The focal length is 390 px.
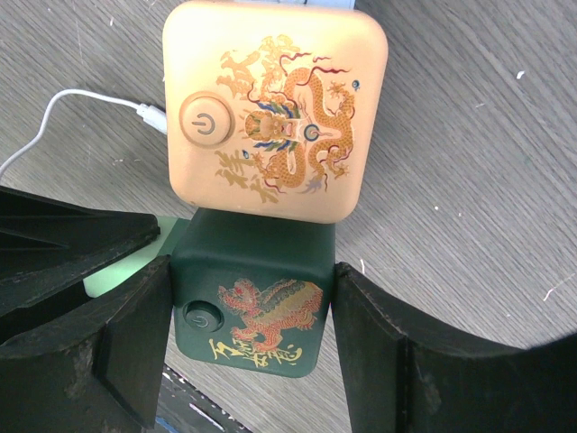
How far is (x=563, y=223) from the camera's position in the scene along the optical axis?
0.192 meters

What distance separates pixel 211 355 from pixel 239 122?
0.092 m

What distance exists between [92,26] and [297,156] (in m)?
0.145

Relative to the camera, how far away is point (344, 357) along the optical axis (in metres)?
0.122

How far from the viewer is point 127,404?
0.094 meters

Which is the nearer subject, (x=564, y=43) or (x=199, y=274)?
(x=199, y=274)

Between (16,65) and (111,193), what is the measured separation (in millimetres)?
83

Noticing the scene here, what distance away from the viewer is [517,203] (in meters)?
0.191

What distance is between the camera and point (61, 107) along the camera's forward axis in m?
0.205

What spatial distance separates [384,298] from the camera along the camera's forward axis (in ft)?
0.337

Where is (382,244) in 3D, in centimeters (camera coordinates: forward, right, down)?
(21.3, 5.0, 1.5)

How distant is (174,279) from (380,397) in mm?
78

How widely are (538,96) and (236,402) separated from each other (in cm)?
27.8

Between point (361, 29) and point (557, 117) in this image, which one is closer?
point (361, 29)

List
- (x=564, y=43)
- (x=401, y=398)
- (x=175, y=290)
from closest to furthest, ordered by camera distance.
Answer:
(x=401, y=398) < (x=175, y=290) < (x=564, y=43)

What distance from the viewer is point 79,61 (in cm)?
19.1

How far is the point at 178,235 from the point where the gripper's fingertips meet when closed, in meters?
0.039

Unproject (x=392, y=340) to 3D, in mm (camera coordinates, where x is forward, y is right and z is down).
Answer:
(77, 20, 24)

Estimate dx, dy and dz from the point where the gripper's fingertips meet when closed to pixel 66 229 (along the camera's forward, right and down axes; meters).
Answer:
(0.002, -0.076, -0.015)

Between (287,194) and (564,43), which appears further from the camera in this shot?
(564,43)

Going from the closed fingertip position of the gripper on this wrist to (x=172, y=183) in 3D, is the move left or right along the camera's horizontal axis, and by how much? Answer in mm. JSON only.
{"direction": "left", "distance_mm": 22}

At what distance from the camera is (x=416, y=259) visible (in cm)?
21.4

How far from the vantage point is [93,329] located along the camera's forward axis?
0.079m

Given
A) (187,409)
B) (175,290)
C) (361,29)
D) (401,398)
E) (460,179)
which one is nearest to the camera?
(401,398)

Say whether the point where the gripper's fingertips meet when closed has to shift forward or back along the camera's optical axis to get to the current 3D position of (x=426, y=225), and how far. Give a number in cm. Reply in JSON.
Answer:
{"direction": "forward", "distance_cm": 5.6}

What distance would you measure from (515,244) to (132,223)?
183 millimetres

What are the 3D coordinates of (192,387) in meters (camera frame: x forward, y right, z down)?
(0.303, -0.077, 0.136)
